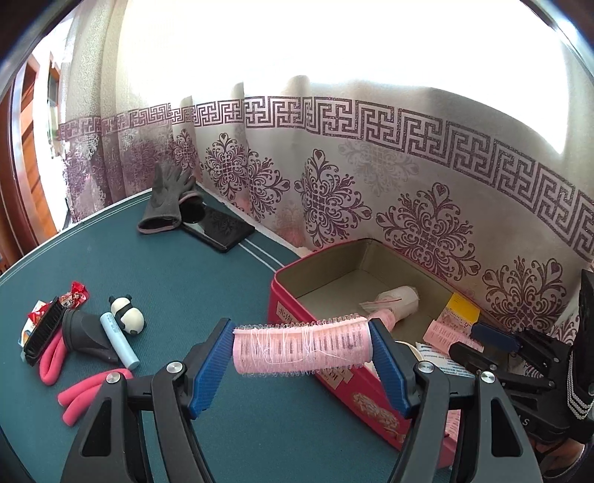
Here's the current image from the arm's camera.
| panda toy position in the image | [128, 314] |
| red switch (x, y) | not in this picture |
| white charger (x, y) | not visible |
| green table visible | yep |
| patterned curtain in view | yep |
